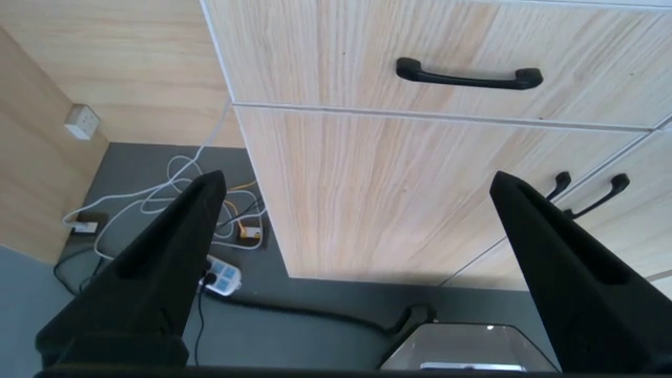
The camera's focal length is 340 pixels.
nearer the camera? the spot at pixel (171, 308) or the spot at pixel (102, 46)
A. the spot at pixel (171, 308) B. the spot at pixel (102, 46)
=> A. the spot at pixel (171, 308)
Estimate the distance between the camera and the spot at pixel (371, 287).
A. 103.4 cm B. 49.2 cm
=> A. 103.4 cm
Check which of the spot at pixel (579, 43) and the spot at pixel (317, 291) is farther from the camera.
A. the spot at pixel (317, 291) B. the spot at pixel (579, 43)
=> A. the spot at pixel (317, 291)
